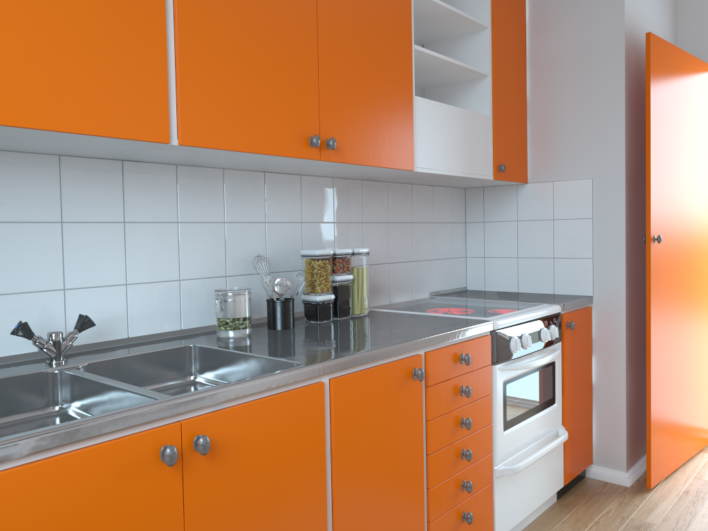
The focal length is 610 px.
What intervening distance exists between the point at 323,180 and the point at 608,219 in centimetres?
135

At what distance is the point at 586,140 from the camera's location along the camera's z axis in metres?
2.87

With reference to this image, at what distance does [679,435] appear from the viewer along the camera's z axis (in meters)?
2.97

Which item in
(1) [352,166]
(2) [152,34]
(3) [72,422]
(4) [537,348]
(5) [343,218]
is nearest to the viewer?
(3) [72,422]

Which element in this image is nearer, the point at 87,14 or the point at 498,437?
the point at 87,14

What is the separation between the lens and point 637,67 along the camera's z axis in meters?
2.88

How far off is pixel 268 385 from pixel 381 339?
52 centimetres

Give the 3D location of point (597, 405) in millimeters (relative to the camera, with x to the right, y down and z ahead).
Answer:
(1235, 692, 2887)

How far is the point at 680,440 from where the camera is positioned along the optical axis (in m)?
2.99

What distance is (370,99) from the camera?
2.12 metres

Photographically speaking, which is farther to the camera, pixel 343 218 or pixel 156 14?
pixel 343 218

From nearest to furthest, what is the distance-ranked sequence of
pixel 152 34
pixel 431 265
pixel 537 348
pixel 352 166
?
pixel 152 34, pixel 352 166, pixel 537 348, pixel 431 265

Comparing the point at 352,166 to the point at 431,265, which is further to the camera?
the point at 431,265

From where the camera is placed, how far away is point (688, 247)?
3.02 metres

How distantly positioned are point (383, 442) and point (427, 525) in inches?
15.4

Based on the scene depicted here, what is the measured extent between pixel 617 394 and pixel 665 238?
2.46 ft

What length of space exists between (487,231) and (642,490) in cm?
140

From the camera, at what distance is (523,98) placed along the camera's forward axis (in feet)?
9.87

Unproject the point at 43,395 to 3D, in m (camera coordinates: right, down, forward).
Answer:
(-0.71, 0.33, 1.49)

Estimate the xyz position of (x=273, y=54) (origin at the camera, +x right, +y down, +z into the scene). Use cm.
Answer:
(-18, -59, 179)

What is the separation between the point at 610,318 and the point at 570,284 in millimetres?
239

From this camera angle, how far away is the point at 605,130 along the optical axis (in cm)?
281

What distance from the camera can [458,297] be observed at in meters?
2.95
